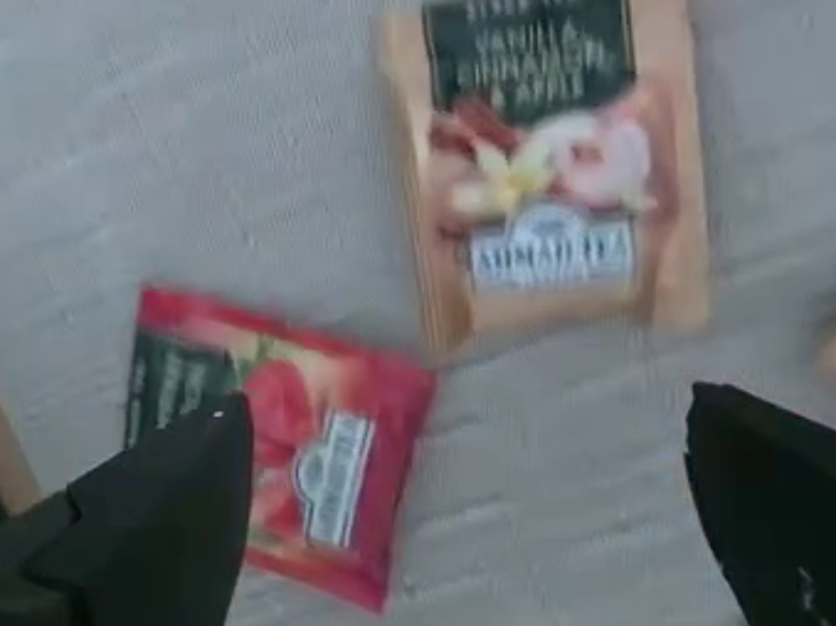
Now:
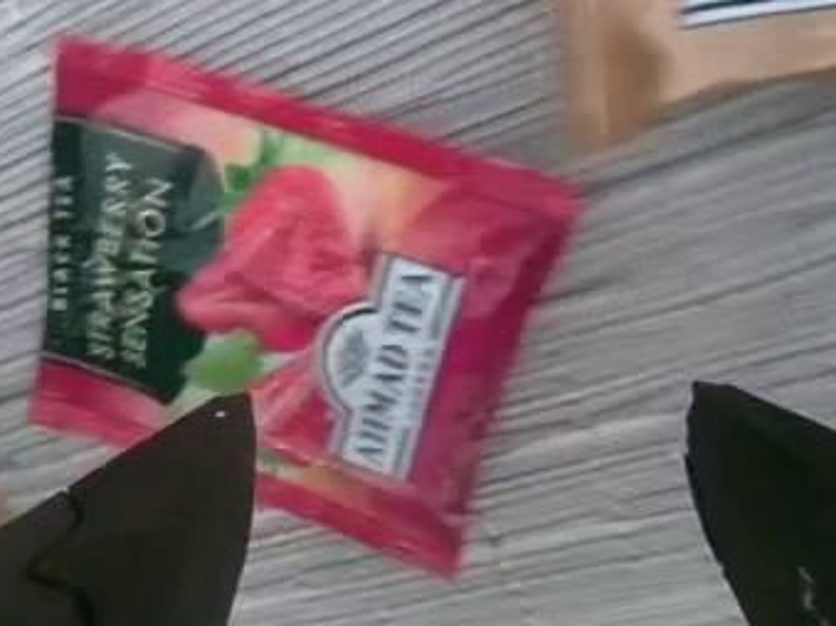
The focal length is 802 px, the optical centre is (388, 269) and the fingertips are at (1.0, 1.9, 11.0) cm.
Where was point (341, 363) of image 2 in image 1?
[307, 475]
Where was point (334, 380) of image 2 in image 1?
[303, 486]
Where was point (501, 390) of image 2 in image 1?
[403, 489]
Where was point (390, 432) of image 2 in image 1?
[338, 515]
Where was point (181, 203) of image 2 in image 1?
[210, 381]
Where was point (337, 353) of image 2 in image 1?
[305, 469]
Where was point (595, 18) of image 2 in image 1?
[438, 282]
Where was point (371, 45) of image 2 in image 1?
[320, 289]
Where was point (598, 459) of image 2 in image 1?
[466, 533]
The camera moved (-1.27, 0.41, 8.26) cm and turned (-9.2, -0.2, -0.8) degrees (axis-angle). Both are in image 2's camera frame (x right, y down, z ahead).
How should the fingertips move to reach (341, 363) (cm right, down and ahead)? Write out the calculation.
Match in image 1: (307, 475)
Lens distortion: small
With the camera's turn undone = (307, 475) rotated by (9.2, 0.2, 0.8) degrees = (310, 341)
Parallax in x = 310 - 341 = -31 px
Pixels from centre = 310 - 388 = -78 px
Depth = (focal length · move right - pixels from centre · move ahead) / parallax = (802 · (-1.27) - (-78) · 8.26) / (-31) = (-1018.54 - (-644.28)) / (-31) = -374.26 / (-31) = 12.1 cm
Right of the camera = (x - centre x) · depth / focal length = (341 - 388) · 12.1 / 802 = -0.7 cm
Down from the camera = (y - centre y) · depth / focal length = (363 - 269) · 12.1 / 802 = 1.4 cm
Offset = (right, down, depth) - fingertips = (-0.7, 1.4, 12.1) - (1.0, 1.9, 11.0) = (-1.7, -0.5, 1.1) cm
Would the fingertips close on that exact spot? maybe
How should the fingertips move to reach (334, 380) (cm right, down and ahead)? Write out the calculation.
Match in image 1: (303, 486)
Lens distortion: small
With the camera's turn undone = (303, 486) rotated by (9.2, 0.2, 0.8) degrees = (306, 351)
Parallax in y = 351 - 380 = -29 px
Pixels from centre = 351 - 269 = 82 px
Depth = (focal length · move down - pixels from centre · move ahead) / parallax = (802 · 0.41 - 82 · 8.26) / (-29) = (328.82 - 677.32) / (-29) = -348.5 / (-29) = 12.0 cm
Right of the camera = (x - centre x) · depth / focal length = (334 - 388) · 12.0 / 802 = -0.8 cm
Down from the camera = (y - centre y) · depth / focal length = (380 - 269) · 12.0 / 802 = 1.7 cm
Offset = (right, down, depth) - fingertips = (-0.8, 1.7, 12.0) - (1.0, 1.9, 11.0) = (-1.8, -0.2, 1.0) cm
Would the fingertips close on that exact spot? maybe
